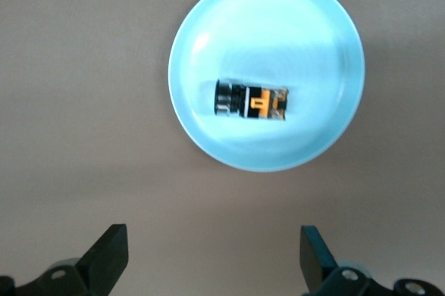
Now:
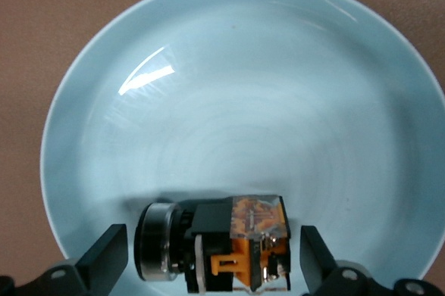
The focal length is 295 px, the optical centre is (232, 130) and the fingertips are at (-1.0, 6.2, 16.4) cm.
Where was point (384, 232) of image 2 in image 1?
[329, 111]
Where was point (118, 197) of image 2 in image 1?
[199, 81]
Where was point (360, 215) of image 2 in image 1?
[319, 101]
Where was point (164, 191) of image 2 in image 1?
[224, 78]
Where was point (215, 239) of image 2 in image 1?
[254, 90]
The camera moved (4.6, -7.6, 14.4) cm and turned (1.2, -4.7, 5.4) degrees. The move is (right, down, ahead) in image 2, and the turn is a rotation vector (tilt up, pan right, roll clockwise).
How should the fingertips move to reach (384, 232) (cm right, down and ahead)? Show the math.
Match in image 1: (329, 111)
Lens distortion: small
With the camera's turn undone = (329, 111) rotated by (-1.2, 4.7, -5.4) degrees = (354, 106)
Parallax in y = 106 - 232 = -126 px
Pixels from centre = 106 - 130 = -24 px
Depth = (focal length · move down - pixels from centre · move ahead) / parallax = (295 · (-7.6) - (-24) · 14.4) / (-126) = (-2242 - (-345.6)) / (-126) = -1896.4 / (-126) = 15.1 cm
Right of the camera = (x - centre x) · depth / focal length = (384 - 232) · 15.1 / 295 = 7.8 cm
Down from the camera = (y - centre y) · depth / focal length = (232 - 130) · 15.1 / 295 = 5.2 cm
Offset = (right, down, depth) - fingertips = (7.8, 5.2, 15.1) - (-1.0, 6.2, 16.4) = (8.8, -1.0, -1.3) cm
Between the fingers? no
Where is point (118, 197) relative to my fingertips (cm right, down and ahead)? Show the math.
Match in image 1: (199, 81)
Lens distortion: small
With the camera's turn undone = (199, 81) rotated by (-1.2, 4.7, -5.4) degrees = (219, 90)
Parallax in y = 90 - 197 = -107 px
Pixels from centre = 90 - 130 = -40 px
Depth = (focal length · move down - pixels from centre · move ahead) / parallax = (295 · (-7.6) - (-40) · 14.4) / (-107) = (-2242 - (-576)) / (-107) = -1666 / (-107) = 15.6 cm
Right of the camera = (x - centre x) · depth / focal length = (118 - 232) · 15.6 / 295 = -6.0 cm
Down from the camera = (y - centre y) · depth / focal length = (197 - 130) · 15.6 / 295 = 3.5 cm
Offset = (right, down, depth) - fingertips = (-6.0, 3.5, 15.6) - (-1.0, 6.2, 16.4) = (-5.0, -2.7, -0.8) cm
Between the fingers? no
